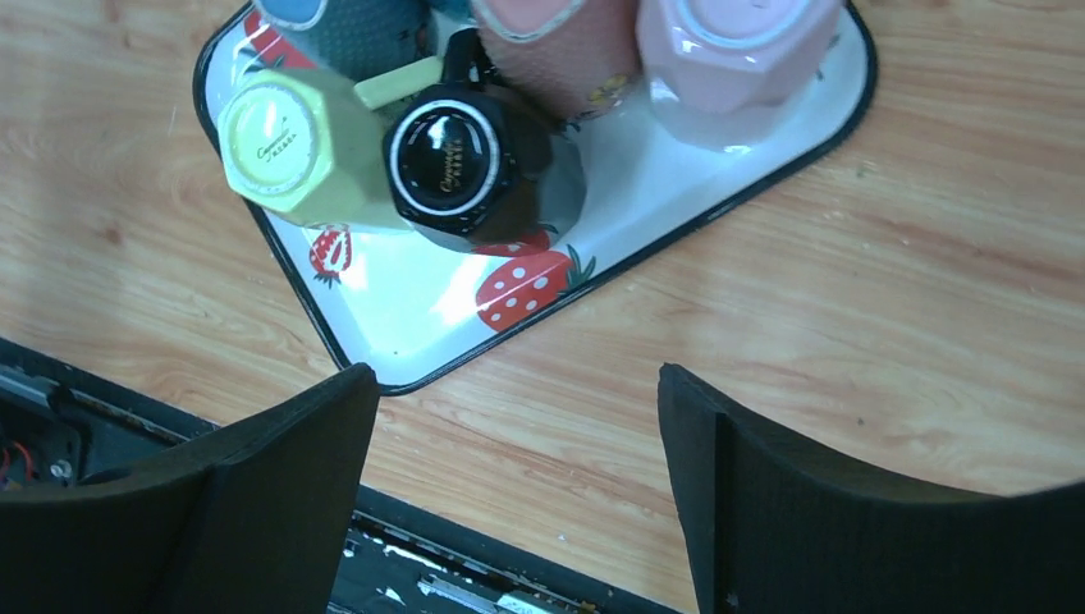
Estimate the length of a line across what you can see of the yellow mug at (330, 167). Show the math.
Real size ≈ 7.0 cm
Edge pixels: (330, 72), (330, 223)
Size in the image = 223 - 72 = 151 px
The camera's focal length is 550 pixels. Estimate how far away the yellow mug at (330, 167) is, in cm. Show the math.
Distance from the camera = focal length × real size / size in the image = 550 × 7.0 / 151 = 25.5 cm
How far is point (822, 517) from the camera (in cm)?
6.3
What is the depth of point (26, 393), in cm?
44.9
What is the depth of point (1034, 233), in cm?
27.3
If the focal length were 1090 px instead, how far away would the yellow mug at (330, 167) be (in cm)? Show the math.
Distance from the camera = focal length × real size / size in the image = 1090 × 7.0 / 151 = 50.5 cm
